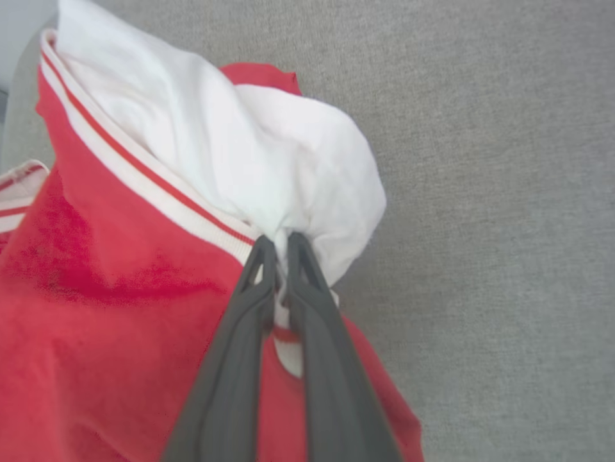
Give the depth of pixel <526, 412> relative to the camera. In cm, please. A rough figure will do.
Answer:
14 cm, roughly.
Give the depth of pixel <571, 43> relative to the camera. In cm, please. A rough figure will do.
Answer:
15 cm, roughly.
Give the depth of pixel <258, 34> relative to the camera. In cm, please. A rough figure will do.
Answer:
18 cm, roughly.
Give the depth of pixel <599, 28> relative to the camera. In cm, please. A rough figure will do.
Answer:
15 cm, roughly.
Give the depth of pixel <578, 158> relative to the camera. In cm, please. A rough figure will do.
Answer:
14 cm, roughly.
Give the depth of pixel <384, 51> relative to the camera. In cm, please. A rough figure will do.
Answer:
16 cm, roughly.
